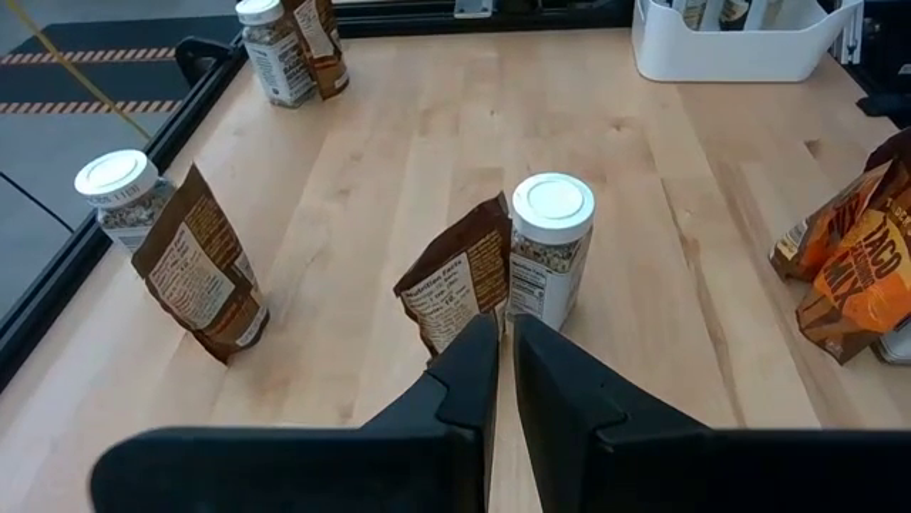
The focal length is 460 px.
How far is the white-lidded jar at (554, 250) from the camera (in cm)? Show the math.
Physical size: about 4.3 cm
Edge pixels: (512, 249), (587, 251)
Apparent size = sqrt((587 - 512)^2 + (251 - 249)^2) = 75 px
Depth = focal length * physical size / apparent size = 460 * 4.3 / 75 = 26.4 cm
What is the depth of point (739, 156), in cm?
42.2
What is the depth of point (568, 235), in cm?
24.2
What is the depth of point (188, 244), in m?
0.268
